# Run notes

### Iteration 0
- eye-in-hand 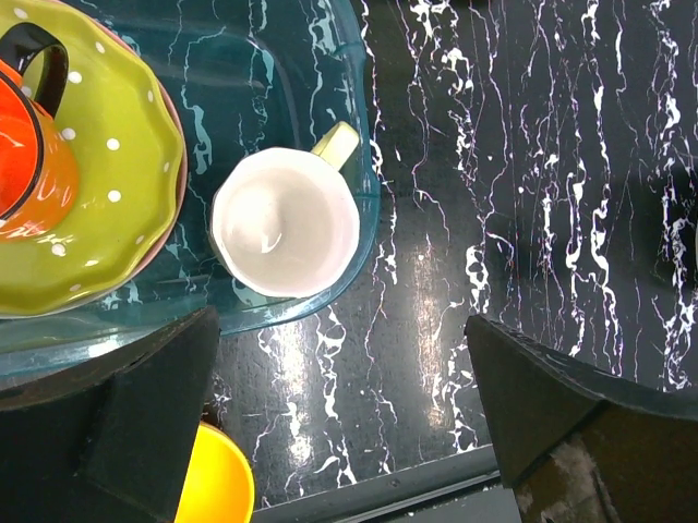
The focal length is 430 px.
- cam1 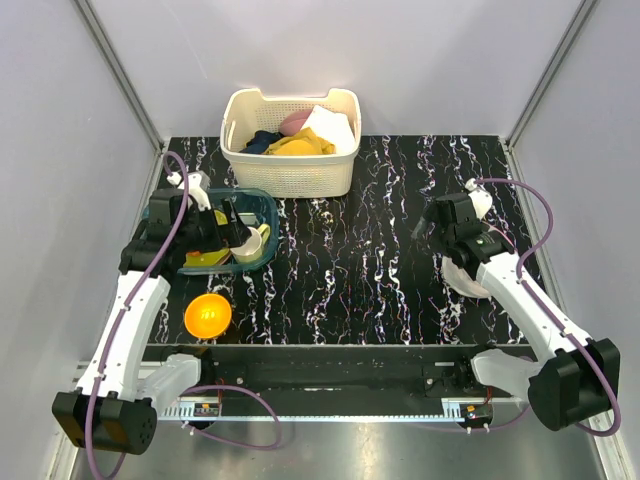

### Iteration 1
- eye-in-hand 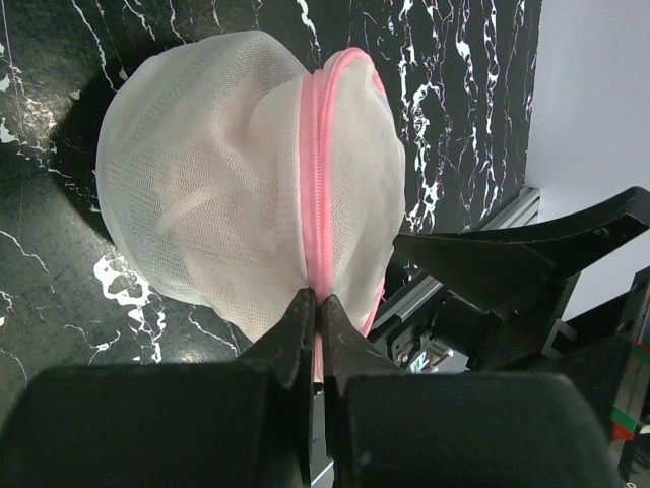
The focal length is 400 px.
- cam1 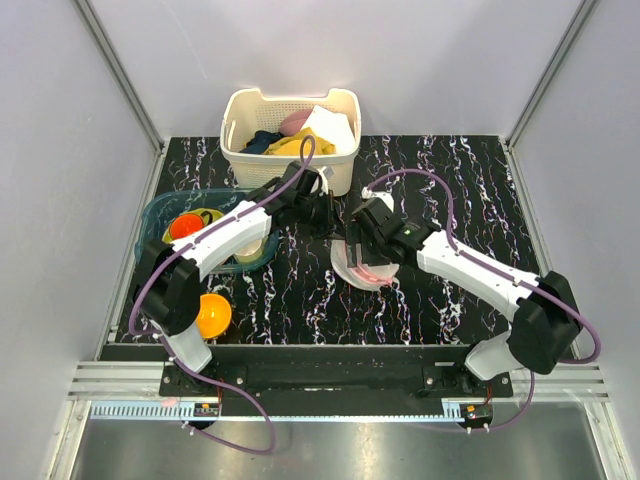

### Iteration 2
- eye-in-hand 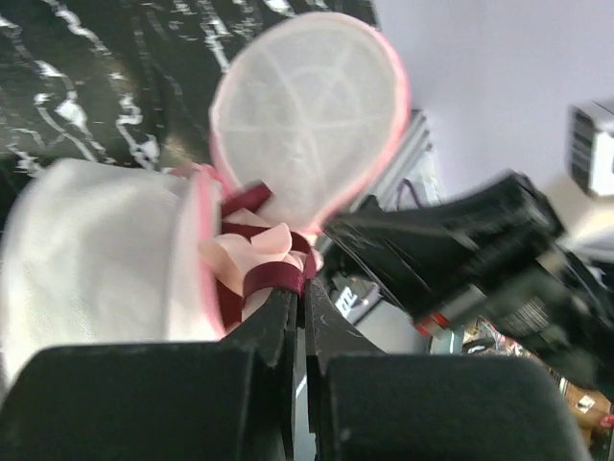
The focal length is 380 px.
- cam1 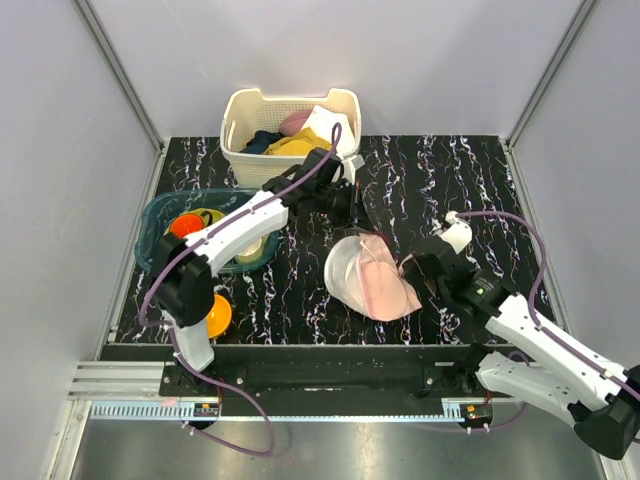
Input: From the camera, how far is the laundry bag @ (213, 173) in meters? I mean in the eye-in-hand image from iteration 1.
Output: About 0.155 meters
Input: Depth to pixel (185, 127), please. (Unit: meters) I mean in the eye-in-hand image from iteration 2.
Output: About 0.339 meters
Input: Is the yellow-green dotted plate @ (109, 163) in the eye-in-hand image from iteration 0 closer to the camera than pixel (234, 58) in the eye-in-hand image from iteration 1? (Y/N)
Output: N
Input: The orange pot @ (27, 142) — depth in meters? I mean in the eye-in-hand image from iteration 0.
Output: About 0.197 meters
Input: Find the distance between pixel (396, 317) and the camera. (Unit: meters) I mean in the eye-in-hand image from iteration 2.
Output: About 0.712 meters
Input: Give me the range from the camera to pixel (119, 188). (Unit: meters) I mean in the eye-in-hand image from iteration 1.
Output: About 0.175 meters
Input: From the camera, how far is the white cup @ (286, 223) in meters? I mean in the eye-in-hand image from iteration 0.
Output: About 0.318 meters
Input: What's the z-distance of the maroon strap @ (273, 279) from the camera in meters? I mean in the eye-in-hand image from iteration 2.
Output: About 0.129 meters
